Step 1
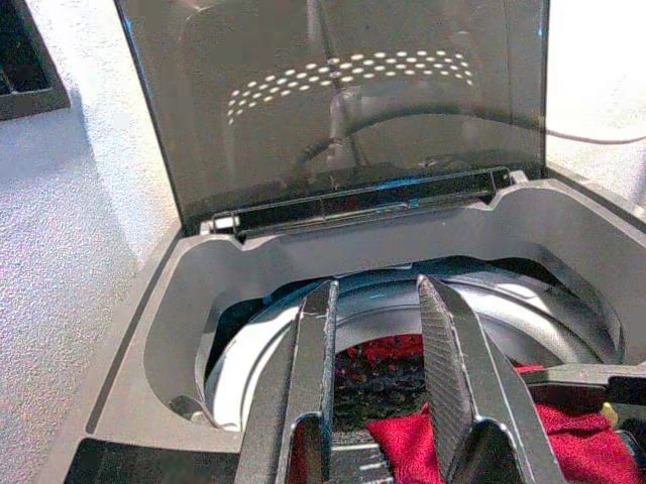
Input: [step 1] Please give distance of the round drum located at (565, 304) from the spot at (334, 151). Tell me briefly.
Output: It comes to 31.5 cm.
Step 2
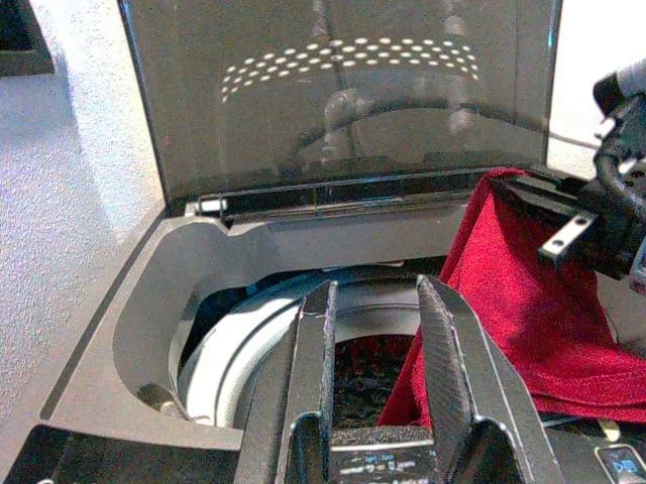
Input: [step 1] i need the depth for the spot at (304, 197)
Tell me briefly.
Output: About 49.7 cm.
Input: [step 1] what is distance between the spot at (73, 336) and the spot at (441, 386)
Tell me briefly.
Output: Roughly 52.6 cm.
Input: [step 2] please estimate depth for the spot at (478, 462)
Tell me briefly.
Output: The camera is 6.9 cm from the spot at (478, 462).
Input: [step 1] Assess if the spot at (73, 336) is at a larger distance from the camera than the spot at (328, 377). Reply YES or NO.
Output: YES
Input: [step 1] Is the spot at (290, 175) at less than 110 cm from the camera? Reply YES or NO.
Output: YES
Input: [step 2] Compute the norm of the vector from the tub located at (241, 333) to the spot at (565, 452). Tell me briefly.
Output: That's roughly 34.7 cm.
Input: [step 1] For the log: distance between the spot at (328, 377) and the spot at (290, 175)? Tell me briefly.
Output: 42.7 cm
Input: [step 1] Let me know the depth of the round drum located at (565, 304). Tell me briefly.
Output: 45.6 cm from the camera.
